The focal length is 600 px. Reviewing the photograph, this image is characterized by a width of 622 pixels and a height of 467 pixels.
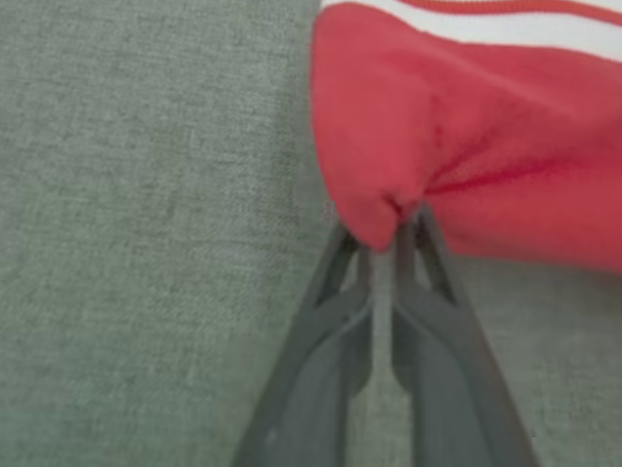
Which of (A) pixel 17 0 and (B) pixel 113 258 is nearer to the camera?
(B) pixel 113 258

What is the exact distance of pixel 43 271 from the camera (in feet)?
0.43

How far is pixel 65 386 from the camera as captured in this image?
12.3cm

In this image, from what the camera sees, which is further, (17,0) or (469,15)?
(17,0)

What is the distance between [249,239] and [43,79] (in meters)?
0.07

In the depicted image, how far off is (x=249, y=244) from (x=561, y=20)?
9.1 centimetres

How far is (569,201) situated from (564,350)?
3.8cm

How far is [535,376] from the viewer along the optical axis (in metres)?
0.14

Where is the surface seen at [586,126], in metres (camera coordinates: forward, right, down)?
(0.127, 0.062, -0.024)

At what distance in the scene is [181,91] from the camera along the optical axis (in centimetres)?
15.7

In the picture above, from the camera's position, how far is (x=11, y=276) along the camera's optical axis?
0.13 meters

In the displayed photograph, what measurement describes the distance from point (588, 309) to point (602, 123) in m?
0.05

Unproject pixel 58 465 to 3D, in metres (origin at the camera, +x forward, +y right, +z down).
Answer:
(0.117, -0.046, 0.043)

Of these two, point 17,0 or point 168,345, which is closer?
point 168,345

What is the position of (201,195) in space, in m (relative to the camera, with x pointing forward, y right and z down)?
(0.144, -0.025, -0.009)

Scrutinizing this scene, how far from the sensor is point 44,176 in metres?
0.14

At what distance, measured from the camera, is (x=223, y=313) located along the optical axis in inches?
5.23

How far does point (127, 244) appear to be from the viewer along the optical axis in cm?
13.7

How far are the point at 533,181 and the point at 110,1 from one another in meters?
0.12

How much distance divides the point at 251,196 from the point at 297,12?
66mm

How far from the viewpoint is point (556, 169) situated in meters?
0.13
